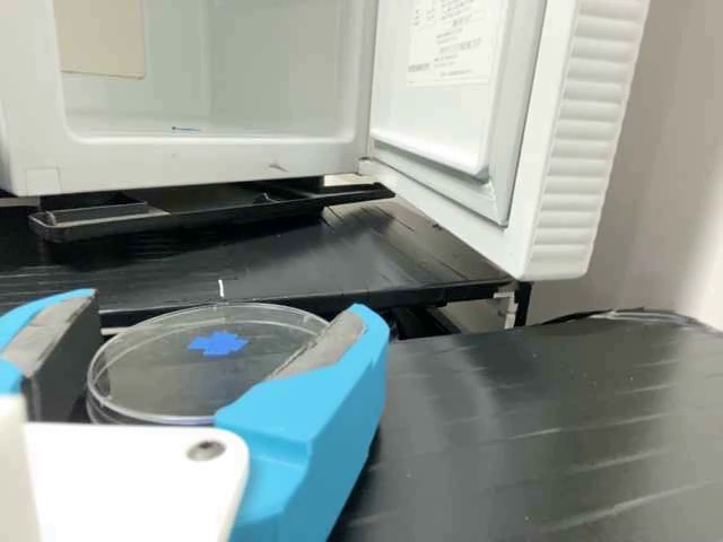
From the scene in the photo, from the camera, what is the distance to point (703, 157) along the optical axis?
0.273 m

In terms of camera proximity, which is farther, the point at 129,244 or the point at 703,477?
the point at 129,244

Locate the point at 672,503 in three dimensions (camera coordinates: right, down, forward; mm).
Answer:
(90, 68, 145)

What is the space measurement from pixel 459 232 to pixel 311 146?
0.226 m

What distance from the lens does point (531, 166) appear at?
215 millimetres

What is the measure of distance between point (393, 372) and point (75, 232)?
0.709 ft

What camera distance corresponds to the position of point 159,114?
1.988 ft

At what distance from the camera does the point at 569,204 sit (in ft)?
0.708

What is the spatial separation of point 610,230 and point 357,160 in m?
0.262

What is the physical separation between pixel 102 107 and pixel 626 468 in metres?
0.614

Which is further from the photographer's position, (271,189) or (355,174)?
(355,174)

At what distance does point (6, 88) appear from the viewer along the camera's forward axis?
0.285 metres

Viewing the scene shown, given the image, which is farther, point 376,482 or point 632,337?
point 632,337

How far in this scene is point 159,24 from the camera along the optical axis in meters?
0.582

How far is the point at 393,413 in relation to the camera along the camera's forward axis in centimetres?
17.8

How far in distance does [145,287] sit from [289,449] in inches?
9.56

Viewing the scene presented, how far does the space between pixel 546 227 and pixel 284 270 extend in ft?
0.562

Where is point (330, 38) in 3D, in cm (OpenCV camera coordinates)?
(-3.5, -23.1, 49.4)

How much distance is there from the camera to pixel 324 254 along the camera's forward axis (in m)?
0.357

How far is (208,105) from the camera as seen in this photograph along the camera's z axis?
641mm

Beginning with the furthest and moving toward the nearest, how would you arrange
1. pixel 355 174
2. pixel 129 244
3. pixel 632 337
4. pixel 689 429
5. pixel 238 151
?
pixel 355 174 > pixel 238 151 > pixel 129 244 > pixel 632 337 > pixel 689 429

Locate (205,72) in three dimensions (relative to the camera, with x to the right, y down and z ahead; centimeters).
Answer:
(-20.3, -25.0, 62.7)

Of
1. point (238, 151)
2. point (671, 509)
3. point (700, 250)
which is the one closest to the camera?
point (671, 509)
